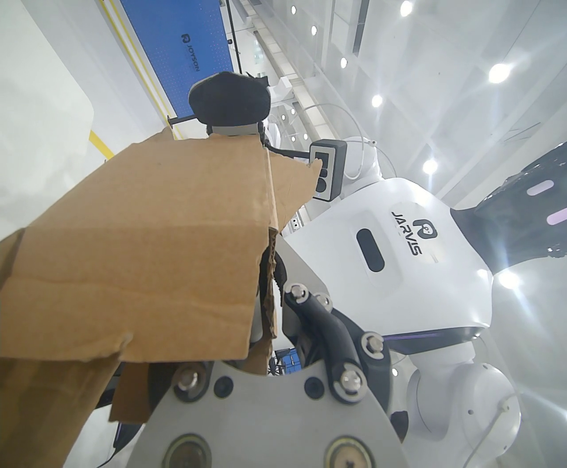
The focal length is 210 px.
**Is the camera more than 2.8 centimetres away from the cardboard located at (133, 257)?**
Yes

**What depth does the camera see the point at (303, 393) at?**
5 centimetres

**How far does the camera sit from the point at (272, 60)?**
559 centimetres

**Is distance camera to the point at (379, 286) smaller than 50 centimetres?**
Yes

